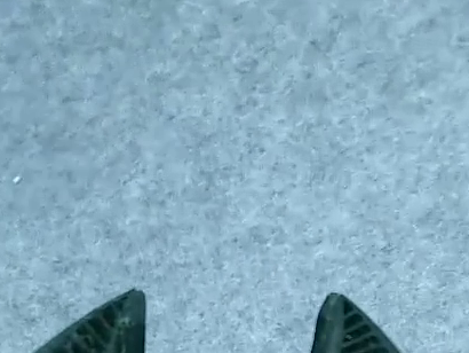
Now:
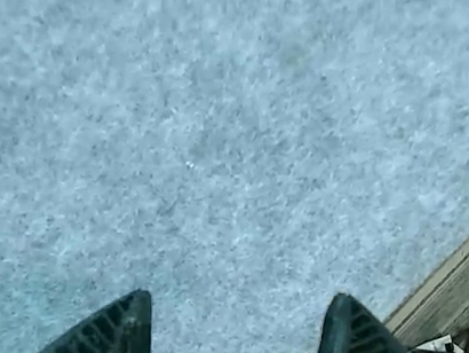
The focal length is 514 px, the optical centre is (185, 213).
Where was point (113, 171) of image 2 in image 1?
[369, 214]
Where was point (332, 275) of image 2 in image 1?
out of view
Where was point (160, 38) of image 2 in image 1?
[431, 144]
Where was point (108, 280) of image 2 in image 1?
[335, 279]
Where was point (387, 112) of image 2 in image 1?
out of view
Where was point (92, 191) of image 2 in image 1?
[351, 222]
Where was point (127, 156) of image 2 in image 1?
[381, 208]
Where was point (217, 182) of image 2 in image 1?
[426, 244]
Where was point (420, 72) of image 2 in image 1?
out of view
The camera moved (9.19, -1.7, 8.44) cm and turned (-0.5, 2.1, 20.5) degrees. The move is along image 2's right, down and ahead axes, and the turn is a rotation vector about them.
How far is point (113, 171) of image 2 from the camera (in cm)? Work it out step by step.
Match in image 1: (369, 214)
Lens distortion: small
With the camera's turn undone = (369, 214) rotated by (0.5, -2.1, -20.5) degrees = (337, 149)
Parallax in x = 337 - 113 = 224 px
Pixels from centre = 337 - 185 = 152 px
Depth = (focal length * move right - pixels from centre * move ahead) / parallax = (514 * 9.19 - 152 * 8.44) / 224 = (4723.66 - 1282.88) / 224 = 3440.78 / 224 = 15.4 cm
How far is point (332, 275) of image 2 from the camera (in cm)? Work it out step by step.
Match in image 1: out of view, so can't triangulate
Depth by eye: about 17.6 cm
